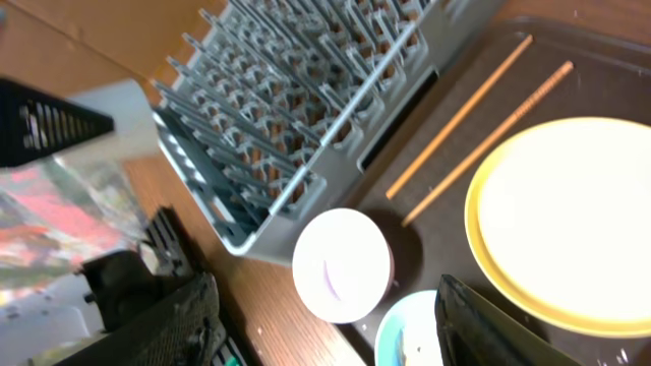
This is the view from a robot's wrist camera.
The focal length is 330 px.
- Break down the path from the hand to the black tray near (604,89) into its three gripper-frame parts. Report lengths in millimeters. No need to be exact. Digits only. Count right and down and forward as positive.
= [270, -21, 253]
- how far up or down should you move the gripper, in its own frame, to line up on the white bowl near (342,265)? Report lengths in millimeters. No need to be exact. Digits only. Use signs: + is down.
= 188
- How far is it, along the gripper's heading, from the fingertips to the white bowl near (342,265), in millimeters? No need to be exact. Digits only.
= 250
